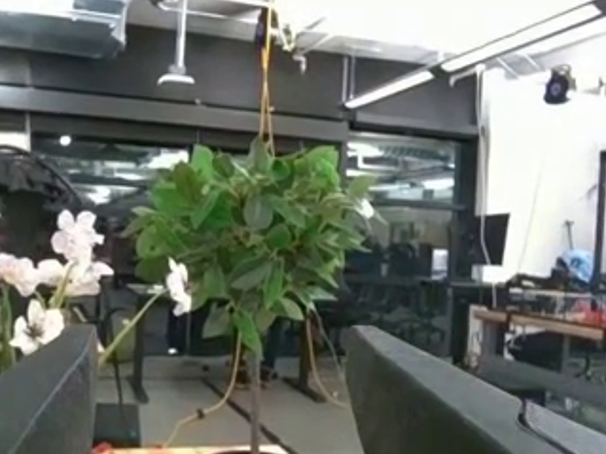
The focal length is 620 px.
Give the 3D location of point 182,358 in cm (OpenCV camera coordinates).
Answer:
(-101.5, 111.1, 510.5)

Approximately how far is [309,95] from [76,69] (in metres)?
1.98

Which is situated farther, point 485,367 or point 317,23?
point 317,23

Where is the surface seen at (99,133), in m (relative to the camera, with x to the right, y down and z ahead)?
(-1.613, -0.752, 4.745)

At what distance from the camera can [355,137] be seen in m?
5.63

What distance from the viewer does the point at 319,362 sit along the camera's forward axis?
5.21 metres

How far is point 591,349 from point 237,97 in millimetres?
3114

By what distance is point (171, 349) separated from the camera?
5.10 m

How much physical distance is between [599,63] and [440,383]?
21.112 ft

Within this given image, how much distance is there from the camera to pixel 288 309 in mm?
587

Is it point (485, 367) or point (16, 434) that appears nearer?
point (16, 434)

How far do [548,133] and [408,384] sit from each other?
243.96 inches

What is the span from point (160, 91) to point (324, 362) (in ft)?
8.61

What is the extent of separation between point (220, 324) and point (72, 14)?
4.07 meters

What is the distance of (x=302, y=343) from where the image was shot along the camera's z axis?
5.16m

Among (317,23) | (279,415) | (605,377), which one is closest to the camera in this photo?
(605,377)

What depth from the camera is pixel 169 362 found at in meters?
5.07

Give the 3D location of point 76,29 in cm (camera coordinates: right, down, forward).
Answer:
(-161.5, -142.7, 426.3)

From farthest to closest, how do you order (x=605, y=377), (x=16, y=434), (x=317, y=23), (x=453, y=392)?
1. (x=317, y=23)
2. (x=605, y=377)
3. (x=453, y=392)
4. (x=16, y=434)

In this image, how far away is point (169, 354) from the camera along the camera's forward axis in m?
5.09

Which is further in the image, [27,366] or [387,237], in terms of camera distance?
[387,237]

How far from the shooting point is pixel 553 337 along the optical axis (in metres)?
3.94

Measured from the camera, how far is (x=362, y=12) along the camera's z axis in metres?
4.75
